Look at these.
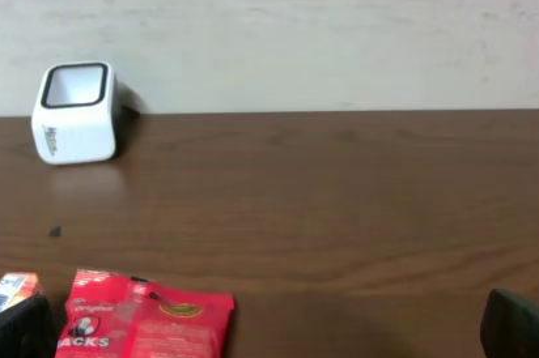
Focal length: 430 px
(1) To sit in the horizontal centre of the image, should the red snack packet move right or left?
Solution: right
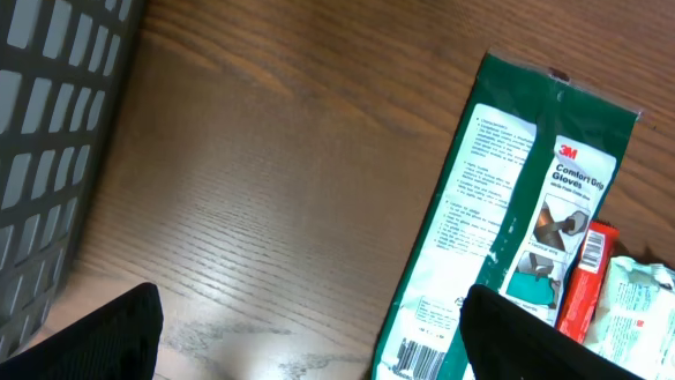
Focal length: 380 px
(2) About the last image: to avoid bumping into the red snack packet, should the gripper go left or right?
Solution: left
